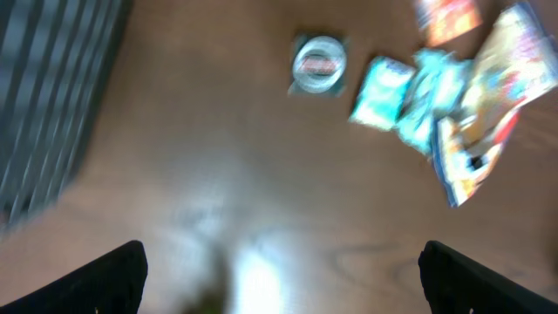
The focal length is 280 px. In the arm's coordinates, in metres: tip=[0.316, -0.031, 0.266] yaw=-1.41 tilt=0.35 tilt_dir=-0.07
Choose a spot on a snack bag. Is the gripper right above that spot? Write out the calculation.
Snack bag: at (448, 17)
Spot straight below the gripper: (262, 159)
Gap right in the image ≈ 0.230 m
Gap up in the image ≈ 0.182 m
Image right, in the arm's axes = (cos(yaw), sin(yaw)) = (cos(-1.41), sin(-1.41)) = (0.160, -0.987)
Image up, in the arm's axes = (-sin(yaw), cos(yaw)) = (0.987, 0.160)
Move = gap right × image right + gap up × image up = 0.230 × (0.160, -0.987) + 0.182 × (0.987, 0.160) = (0.216, -0.198) m
Target = tip + move = (0.316, -0.031) + (0.216, -0.198) = (0.532, -0.229) m
Length of the move = √(0.216² + (-0.198)²) = 0.293 m
Lined up (within 0.02 m)? 0.293 ≥ 0.02, so no
